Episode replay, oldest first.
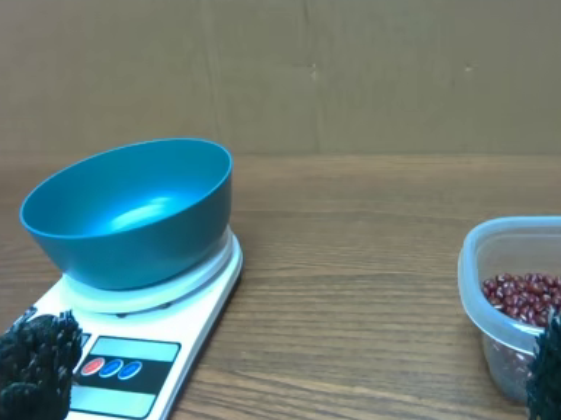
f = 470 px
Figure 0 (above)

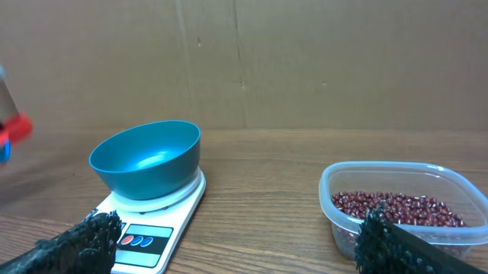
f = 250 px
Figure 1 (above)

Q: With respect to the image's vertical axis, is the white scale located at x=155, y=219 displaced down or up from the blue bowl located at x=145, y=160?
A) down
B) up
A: A)
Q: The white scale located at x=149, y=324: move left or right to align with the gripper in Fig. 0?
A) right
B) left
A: A)
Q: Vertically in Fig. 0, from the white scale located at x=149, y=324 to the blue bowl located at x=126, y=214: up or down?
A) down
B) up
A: B)
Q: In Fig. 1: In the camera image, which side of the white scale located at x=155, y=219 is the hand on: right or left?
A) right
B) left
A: A)
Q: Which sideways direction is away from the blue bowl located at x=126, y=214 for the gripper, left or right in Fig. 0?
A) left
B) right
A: B)
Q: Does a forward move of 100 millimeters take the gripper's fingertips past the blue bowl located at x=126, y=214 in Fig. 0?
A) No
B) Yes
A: A)
